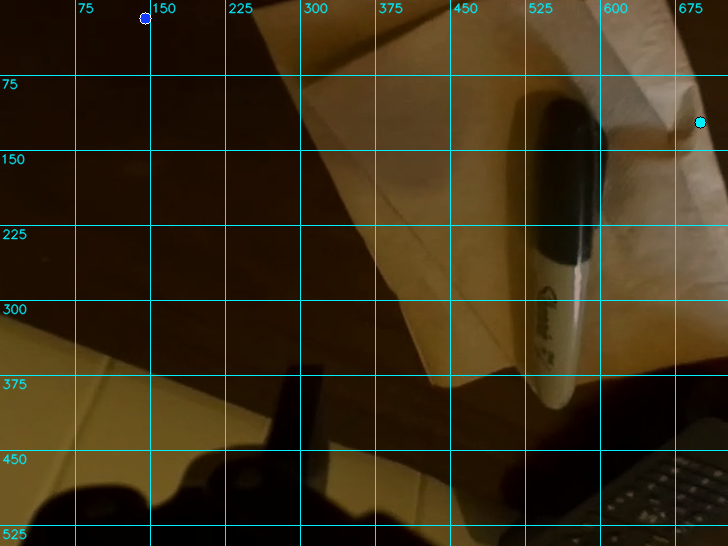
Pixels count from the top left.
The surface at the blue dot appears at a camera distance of 23.5 centimeters.
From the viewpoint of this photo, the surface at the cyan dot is 22.0 centimeters away.
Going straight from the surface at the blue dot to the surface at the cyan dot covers 15.4 centimeters.
